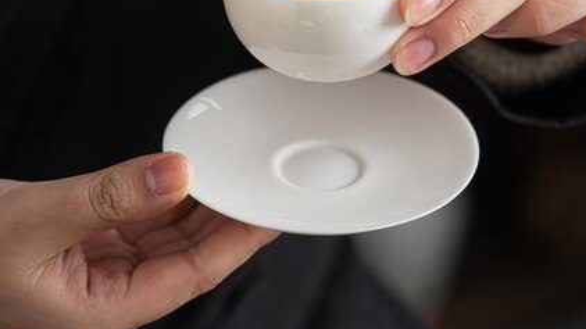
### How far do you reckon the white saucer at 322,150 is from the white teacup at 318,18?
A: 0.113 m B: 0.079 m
B

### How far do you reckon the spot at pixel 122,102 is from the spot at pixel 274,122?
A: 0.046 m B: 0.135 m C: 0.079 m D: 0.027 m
B

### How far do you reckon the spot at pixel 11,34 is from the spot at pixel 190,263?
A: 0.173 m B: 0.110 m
A

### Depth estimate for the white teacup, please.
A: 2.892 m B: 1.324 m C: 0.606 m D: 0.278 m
C

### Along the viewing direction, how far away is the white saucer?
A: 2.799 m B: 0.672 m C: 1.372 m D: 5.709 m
B

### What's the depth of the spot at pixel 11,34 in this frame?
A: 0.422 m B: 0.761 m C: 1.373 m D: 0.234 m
B

